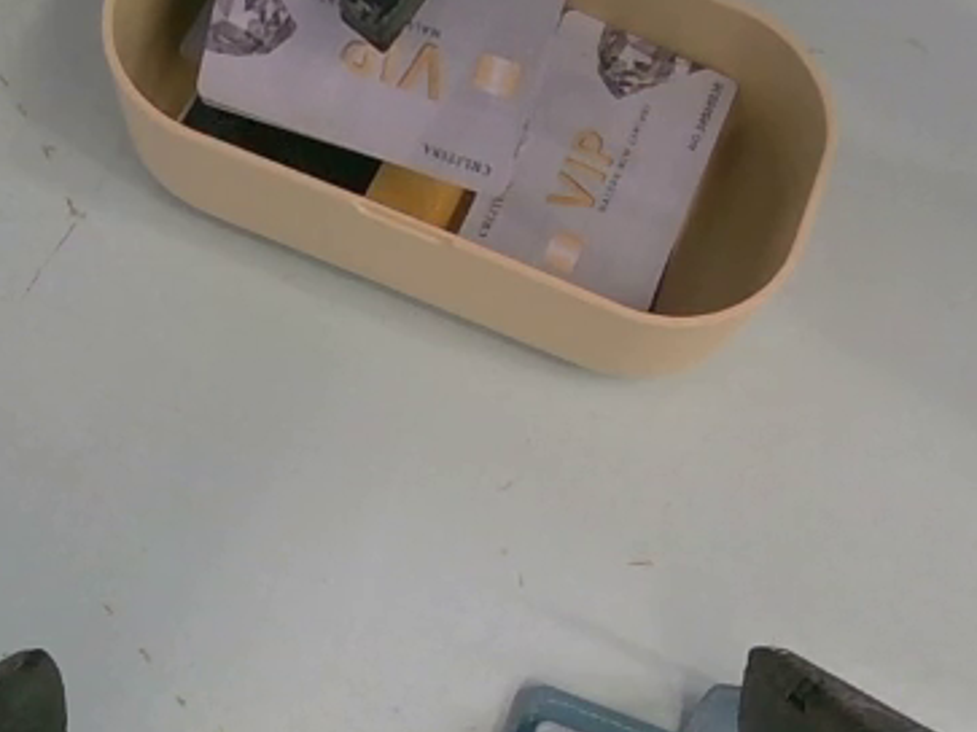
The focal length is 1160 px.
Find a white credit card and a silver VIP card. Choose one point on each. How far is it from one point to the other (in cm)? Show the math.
White credit card: at (418, 106), depth ≈ 30.4 cm
Silver VIP card: at (631, 106), depth ≈ 32.0 cm
Offset in the image plane ≈ 5.9 cm
Depth offset = 32.0 − 30.4 = 1.6 cm
Straight-line distance = √(offset in the image plane² + depth offset²) = √(5.9² + 1.6²) = 6.1 cm
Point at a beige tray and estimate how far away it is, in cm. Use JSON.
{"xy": [765, 173], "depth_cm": 31.5}
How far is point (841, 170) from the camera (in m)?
0.350
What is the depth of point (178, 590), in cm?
29.7
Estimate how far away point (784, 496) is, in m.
0.320
